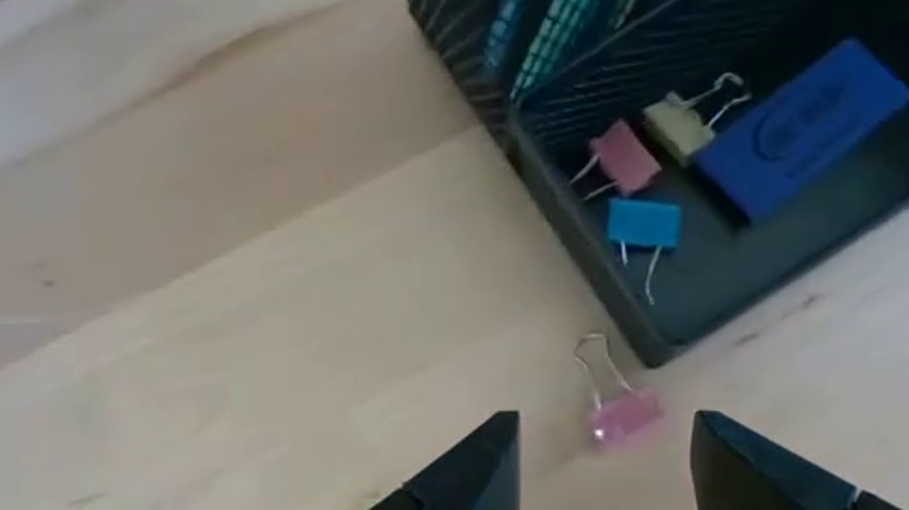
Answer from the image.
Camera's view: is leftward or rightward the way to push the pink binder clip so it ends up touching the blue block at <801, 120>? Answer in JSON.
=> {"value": "rightward"}
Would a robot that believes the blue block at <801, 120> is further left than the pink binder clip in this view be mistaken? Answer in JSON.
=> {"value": "yes"}
